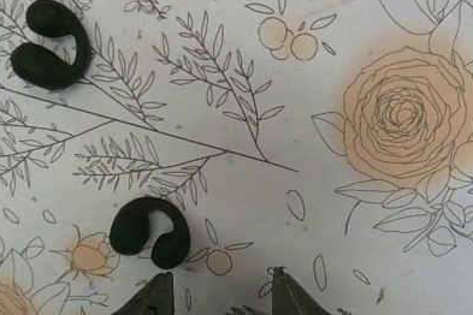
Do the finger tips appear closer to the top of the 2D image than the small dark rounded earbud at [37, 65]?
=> No.
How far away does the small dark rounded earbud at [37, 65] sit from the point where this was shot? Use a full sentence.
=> The small dark rounded earbud at [37, 65] has a depth from the camera of 147 millimetres.
